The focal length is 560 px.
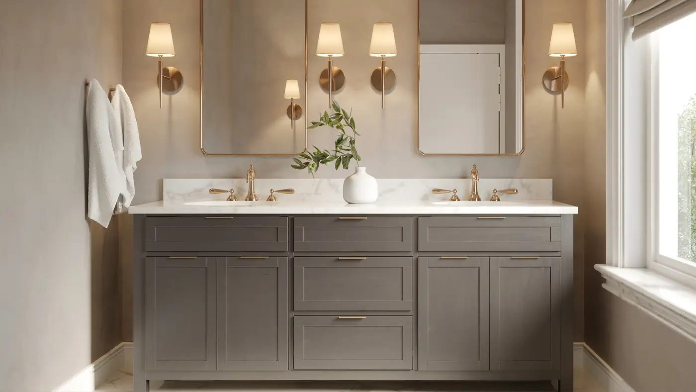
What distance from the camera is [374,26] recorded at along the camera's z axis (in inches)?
118

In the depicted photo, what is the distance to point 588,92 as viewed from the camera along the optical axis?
9.84 feet

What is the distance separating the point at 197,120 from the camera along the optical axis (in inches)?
123

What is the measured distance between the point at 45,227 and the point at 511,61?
2.42 meters

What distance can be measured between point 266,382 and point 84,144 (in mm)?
1466

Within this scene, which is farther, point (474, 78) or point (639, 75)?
point (474, 78)

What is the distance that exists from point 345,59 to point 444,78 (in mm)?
550

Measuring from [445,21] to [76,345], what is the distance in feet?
8.05

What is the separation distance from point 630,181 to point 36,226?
2.54 metres

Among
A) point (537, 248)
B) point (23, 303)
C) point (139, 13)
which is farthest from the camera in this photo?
point (139, 13)

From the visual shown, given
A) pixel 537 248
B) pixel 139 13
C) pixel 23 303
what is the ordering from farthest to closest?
pixel 139 13, pixel 537 248, pixel 23 303

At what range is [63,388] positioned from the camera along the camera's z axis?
2490 mm

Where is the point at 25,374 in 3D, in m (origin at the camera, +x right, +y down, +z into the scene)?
(-1.27, 0.70, 2.21)

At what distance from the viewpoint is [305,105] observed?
3.09 m

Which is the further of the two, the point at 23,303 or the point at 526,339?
the point at 526,339

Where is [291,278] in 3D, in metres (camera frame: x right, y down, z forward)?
(-0.26, 0.39, 2.62)

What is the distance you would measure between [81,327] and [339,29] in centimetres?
197

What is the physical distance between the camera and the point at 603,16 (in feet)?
9.17

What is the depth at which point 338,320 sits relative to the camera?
2.62 meters

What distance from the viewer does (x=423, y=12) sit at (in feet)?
9.99

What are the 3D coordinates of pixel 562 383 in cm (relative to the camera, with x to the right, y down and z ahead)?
(100, 87, 263)

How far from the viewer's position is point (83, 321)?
269 centimetres

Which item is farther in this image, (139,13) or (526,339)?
(139,13)
